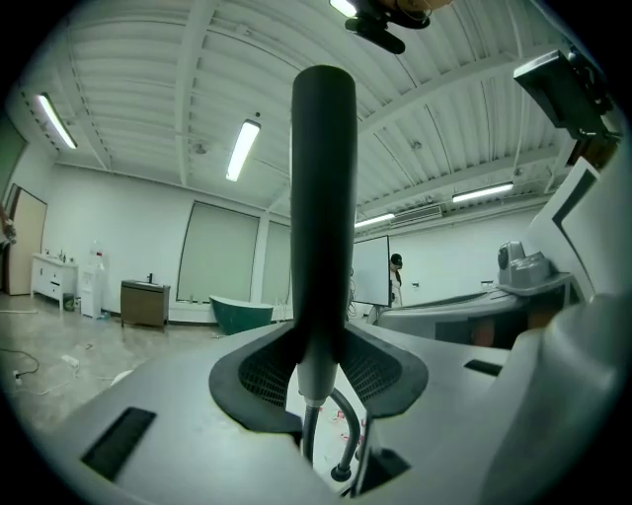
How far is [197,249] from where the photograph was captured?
3.253 meters

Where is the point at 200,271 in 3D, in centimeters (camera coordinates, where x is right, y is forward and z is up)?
(-297.6, 325.0, -53.7)

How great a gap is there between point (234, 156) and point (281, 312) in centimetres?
418.7

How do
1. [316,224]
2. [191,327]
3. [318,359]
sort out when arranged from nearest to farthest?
[316,224], [318,359], [191,327]

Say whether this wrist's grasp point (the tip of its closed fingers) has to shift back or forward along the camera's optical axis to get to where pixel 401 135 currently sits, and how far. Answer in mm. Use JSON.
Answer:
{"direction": "forward", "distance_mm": 1902}

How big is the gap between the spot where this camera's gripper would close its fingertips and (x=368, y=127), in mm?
2712

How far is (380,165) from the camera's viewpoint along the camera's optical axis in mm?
2828

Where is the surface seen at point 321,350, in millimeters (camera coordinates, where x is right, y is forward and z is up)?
(3, 92, -69)

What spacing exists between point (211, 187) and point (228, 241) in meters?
1.575

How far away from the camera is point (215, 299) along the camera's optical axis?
2.898 metres

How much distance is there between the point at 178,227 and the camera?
2.934 meters

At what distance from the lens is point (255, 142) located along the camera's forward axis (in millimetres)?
2325

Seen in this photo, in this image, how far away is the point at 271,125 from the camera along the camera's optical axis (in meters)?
2.002

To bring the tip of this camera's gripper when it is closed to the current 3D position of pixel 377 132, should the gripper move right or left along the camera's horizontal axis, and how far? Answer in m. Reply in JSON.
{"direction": "right", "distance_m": 1.033}

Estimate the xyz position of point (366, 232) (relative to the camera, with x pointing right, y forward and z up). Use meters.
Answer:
(1.997, 5.759, 0.748)

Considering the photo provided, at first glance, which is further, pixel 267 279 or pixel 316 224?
pixel 267 279

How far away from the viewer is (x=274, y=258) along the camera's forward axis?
465.2 centimetres

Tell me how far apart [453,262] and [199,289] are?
24.883 ft

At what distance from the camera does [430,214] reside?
13.177 feet

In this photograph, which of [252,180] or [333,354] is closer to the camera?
[333,354]

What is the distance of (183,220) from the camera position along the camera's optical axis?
3.031m

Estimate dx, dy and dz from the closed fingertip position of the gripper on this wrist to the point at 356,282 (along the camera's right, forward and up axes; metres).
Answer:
(0.809, 2.831, -0.594)

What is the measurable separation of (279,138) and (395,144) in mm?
2125

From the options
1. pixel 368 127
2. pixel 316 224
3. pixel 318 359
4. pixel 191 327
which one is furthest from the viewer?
pixel 191 327

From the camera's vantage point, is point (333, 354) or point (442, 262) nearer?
point (333, 354)

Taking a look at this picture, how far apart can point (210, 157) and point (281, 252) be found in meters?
3.339

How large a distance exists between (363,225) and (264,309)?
4.373m
